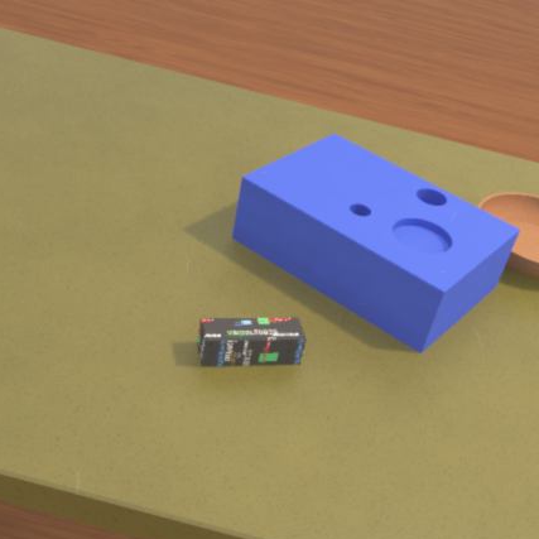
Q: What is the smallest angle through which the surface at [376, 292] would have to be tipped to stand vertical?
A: 0°
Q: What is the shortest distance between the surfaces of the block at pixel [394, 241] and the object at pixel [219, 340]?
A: 68 mm
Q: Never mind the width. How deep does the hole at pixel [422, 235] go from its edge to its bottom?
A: 7 mm
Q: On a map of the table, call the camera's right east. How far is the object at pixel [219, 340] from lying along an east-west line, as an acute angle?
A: 12°
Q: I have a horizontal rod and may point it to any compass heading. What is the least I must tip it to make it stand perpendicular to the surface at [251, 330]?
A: 90°
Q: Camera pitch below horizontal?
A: 35°
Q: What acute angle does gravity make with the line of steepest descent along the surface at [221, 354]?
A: 0°
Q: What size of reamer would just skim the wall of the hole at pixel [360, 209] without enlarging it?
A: 18 mm
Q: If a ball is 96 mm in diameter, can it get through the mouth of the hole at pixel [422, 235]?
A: no
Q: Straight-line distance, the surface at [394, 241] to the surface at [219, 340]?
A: 164 mm
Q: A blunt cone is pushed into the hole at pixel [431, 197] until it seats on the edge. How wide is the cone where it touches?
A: 27 mm
